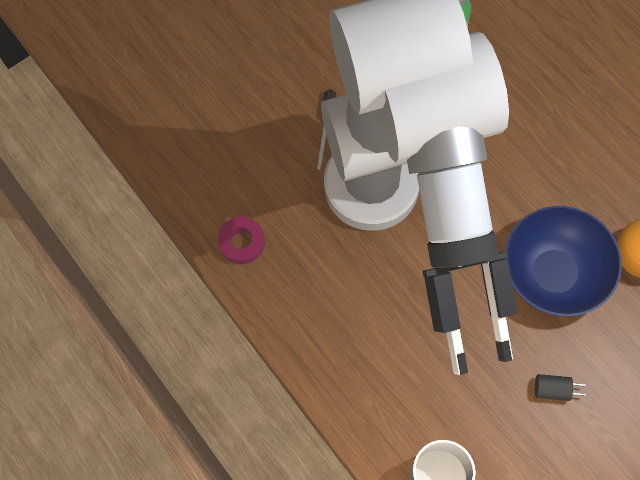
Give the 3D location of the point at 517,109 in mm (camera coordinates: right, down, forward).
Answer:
(292, -193, 1451)

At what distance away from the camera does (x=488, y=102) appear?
932mm

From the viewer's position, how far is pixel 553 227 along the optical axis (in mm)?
1367

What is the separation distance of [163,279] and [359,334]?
36.83 inches

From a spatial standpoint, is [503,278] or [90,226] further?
[90,226]

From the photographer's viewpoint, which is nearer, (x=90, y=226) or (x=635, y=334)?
(x=635, y=334)

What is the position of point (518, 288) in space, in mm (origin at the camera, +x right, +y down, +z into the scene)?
(269, 66, 1329)

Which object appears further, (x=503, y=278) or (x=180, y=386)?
(x=180, y=386)

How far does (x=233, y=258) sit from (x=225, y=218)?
0.234 feet

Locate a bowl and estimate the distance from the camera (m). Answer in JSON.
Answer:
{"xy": [563, 261], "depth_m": 1.366}

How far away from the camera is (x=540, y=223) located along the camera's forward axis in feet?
4.46

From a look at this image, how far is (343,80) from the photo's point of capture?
0.99m

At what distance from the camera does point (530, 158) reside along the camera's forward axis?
1424mm

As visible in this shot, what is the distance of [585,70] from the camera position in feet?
4.82

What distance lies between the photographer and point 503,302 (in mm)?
991

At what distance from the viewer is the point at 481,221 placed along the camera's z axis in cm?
95.8

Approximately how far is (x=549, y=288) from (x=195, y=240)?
500 mm

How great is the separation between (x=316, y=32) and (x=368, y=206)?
31.2 cm
